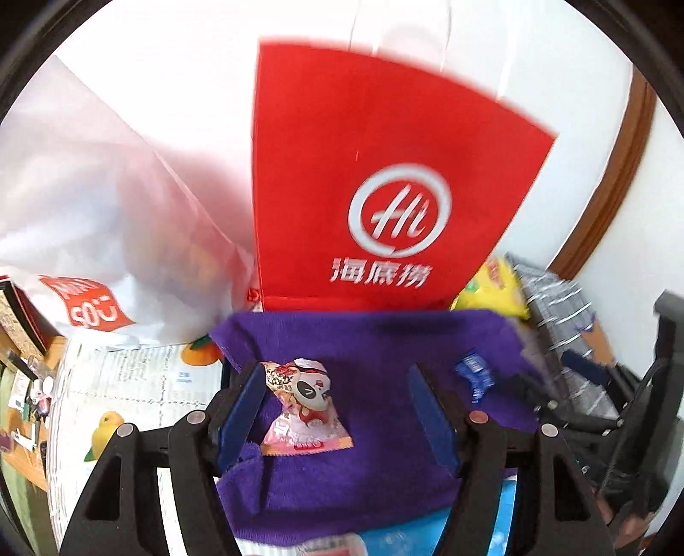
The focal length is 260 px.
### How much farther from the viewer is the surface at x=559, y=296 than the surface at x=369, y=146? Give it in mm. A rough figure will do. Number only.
258

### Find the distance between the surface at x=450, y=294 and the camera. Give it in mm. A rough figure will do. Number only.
277

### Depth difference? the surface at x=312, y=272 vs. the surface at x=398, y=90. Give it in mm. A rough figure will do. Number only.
116

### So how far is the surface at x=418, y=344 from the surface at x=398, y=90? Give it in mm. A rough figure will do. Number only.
259

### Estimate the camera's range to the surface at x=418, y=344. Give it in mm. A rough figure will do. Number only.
296

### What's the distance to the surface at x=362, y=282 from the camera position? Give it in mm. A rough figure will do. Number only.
249

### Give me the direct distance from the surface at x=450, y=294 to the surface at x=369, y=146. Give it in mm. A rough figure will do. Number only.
192

